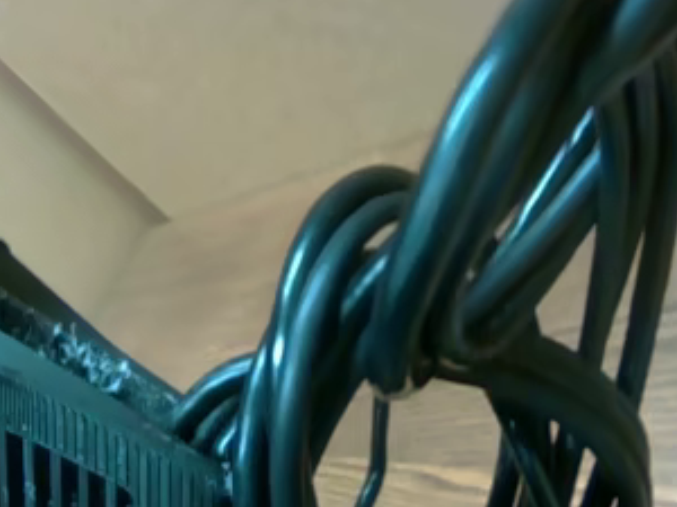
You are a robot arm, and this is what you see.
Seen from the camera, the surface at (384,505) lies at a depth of 19.2 in.
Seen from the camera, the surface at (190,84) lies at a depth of 34.4 in.
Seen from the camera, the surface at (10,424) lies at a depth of 4.2 in.
